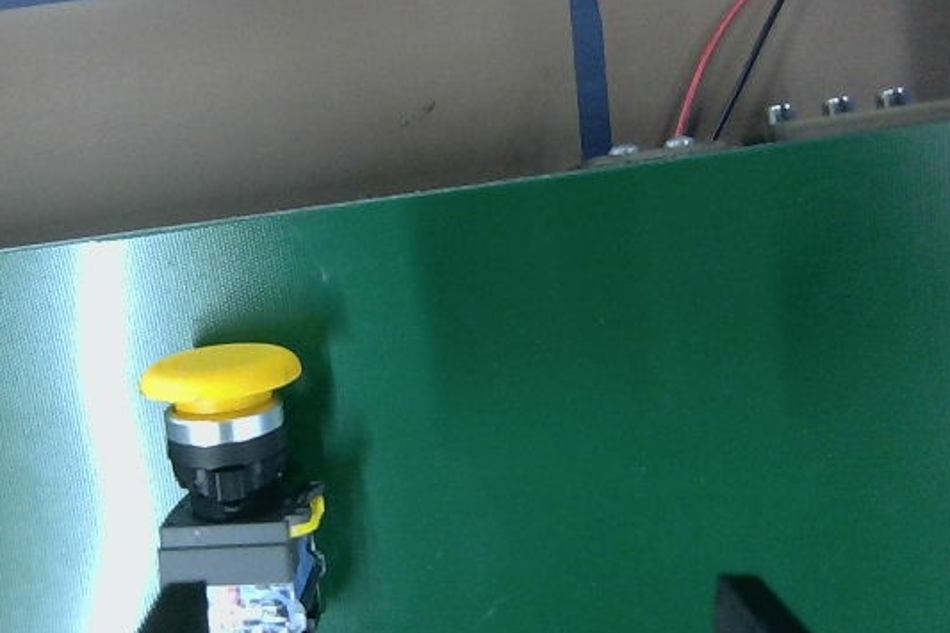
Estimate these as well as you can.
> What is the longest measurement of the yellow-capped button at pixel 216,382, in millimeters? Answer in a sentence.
The longest measurement of the yellow-capped button at pixel 216,382 is around 39 millimeters.
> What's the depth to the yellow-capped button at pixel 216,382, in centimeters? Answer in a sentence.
Seen from the camera, the yellow-capped button at pixel 216,382 lies at a depth of 20.4 centimeters.
